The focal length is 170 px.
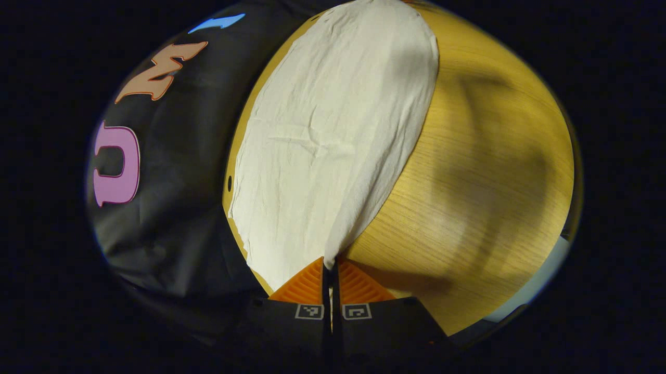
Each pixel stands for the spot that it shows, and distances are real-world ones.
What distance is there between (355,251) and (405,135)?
10.5 cm

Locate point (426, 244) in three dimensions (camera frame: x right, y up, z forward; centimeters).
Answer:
(5.9, -3.9, 8.7)

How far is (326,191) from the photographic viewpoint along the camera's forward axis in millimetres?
143

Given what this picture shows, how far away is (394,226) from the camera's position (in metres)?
0.10

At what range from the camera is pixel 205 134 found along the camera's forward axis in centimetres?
40.1

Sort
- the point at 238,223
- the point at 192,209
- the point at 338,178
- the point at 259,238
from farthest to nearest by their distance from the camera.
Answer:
the point at 192,209, the point at 238,223, the point at 259,238, the point at 338,178

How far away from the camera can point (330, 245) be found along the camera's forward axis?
5.16 inches

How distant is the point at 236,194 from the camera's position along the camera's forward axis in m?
0.37

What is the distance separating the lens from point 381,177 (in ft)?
0.35

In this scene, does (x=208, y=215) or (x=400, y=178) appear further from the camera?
(x=208, y=215)

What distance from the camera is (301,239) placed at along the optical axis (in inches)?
6.52

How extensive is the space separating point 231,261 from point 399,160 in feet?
2.34

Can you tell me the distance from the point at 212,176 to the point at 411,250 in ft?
2.06

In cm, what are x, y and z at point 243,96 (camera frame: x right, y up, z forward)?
(-32.3, 38.6, 44.3)

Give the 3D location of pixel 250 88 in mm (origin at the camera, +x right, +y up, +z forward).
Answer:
(-303, 429, 444)

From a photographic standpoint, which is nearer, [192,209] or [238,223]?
[238,223]

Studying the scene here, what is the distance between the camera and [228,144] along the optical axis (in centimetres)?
49.3

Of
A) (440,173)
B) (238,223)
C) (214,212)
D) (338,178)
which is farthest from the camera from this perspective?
(214,212)

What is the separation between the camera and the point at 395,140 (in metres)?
0.10

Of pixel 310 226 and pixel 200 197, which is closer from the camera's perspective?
pixel 310 226

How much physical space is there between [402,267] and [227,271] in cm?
70.3

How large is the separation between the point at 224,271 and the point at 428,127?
77.4 cm

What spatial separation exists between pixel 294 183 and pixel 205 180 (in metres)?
0.50
